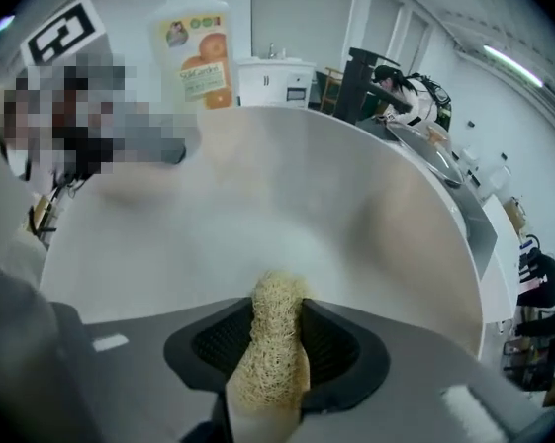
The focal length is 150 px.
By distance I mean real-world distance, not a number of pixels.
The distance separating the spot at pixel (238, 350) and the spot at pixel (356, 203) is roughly fifteen centimetres.
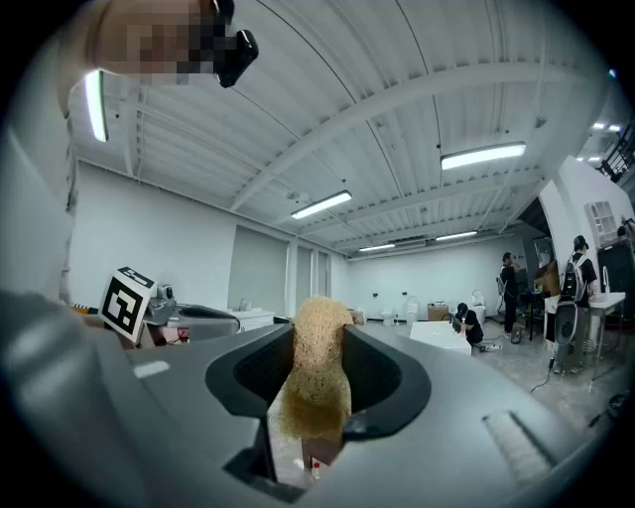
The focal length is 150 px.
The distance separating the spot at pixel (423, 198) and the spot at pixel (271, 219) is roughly three hundred sixteen centimetres.
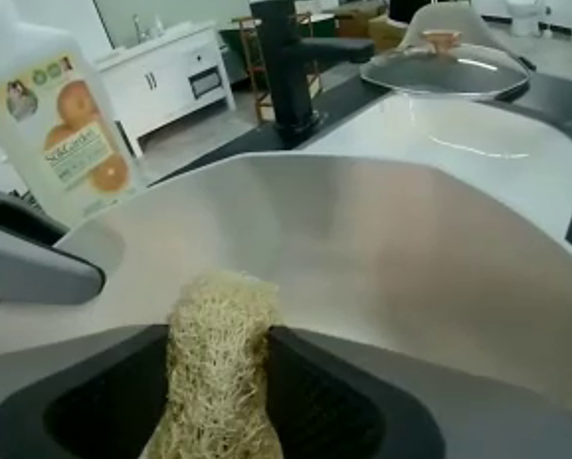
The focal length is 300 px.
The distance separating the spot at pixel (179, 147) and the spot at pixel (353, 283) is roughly two hundred twenty centimetres.
